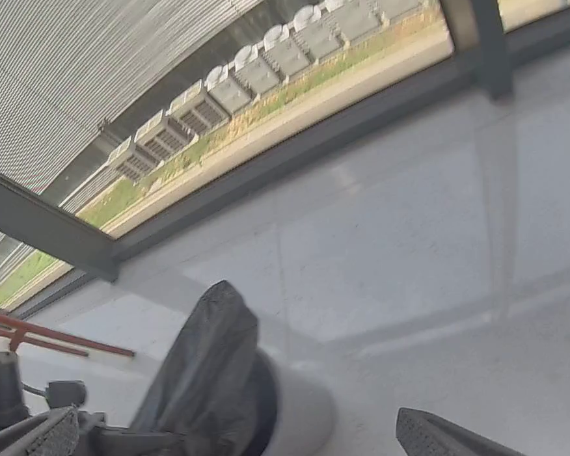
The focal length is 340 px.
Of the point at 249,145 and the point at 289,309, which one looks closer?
the point at 289,309

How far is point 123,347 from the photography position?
3.414 feet

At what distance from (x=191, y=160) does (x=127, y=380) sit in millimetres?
750

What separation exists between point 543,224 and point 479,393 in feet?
1.097

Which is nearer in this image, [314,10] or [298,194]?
[314,10]

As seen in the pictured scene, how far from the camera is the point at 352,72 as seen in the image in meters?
0.845

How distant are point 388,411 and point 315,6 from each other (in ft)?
2.837

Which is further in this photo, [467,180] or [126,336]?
[126,336]

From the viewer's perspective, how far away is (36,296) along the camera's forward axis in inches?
61.86

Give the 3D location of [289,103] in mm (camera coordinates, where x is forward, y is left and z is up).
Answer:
(906, -16, 344)

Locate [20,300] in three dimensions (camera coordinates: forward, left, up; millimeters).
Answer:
(1628, 1595, -422)

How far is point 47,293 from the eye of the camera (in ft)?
4.949

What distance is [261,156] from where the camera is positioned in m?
1.026

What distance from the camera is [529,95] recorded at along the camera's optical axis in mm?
694

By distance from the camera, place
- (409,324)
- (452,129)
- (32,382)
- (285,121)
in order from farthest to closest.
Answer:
1. (32,382)
2. (285,121)
3. (452,129)
4. (409,324)

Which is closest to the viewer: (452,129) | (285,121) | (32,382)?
(452,129)

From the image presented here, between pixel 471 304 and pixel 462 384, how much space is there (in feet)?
0.477

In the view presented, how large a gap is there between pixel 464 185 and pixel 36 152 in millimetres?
1219

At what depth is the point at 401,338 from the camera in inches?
24.38

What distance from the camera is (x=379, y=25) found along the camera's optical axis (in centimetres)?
74.9

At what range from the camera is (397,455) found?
1.695ft

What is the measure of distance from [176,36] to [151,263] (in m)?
0.779

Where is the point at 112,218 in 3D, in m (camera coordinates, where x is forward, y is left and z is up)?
(1.205, 0.671, 0.043)
